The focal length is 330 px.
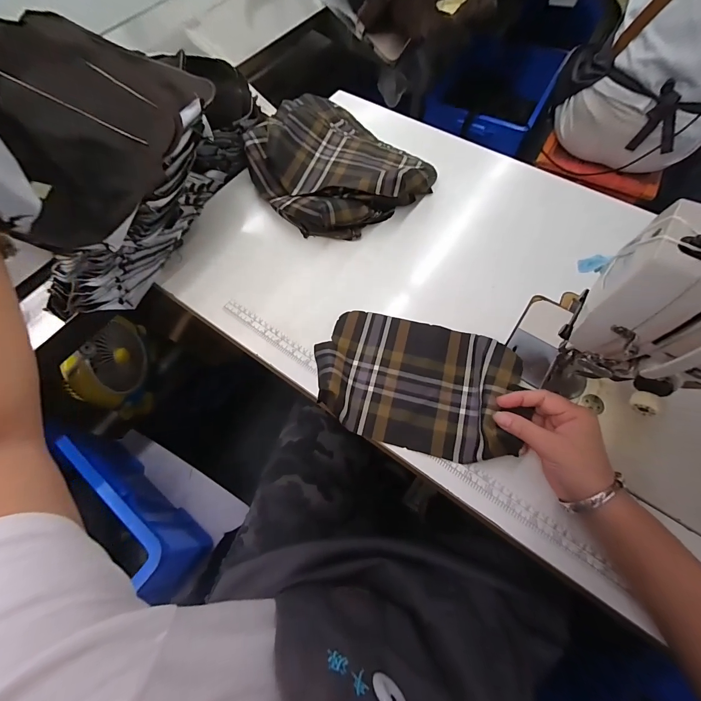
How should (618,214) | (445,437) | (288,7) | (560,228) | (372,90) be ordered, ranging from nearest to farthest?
(445,437)
(618,214)
(560,228)
(288,7)
(372,90)

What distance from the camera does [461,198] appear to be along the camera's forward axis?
2.130 feet

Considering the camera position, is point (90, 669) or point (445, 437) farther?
point (445, 437)

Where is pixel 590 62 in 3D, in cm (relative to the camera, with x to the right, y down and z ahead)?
(59.8, -71.7, 82.6)

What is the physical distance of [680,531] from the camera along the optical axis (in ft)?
1.142

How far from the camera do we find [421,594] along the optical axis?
18.22 inches

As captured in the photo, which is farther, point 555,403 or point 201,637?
point 555,403

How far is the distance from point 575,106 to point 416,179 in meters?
0.718

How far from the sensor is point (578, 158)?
3.008ft

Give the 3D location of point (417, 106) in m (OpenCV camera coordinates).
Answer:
(0.224, -0.811, 1.104)

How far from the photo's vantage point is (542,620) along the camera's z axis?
18.15 inches

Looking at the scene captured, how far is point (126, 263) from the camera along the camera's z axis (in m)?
0.443

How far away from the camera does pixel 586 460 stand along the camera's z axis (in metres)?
0.299

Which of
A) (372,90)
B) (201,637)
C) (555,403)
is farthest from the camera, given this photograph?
(372,90)

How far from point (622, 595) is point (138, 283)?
655 mm

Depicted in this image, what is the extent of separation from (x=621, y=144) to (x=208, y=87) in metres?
0.955

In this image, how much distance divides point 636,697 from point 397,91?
1.510 metres

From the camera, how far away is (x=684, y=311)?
225 millimetres

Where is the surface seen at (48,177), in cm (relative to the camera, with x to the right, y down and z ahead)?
(-35.1, -20.1, 38.7)

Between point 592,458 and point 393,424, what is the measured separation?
0.192m

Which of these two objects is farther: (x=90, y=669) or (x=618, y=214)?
(x=618, y=214)

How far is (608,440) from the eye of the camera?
1.403 feet

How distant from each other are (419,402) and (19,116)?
1.824 ft
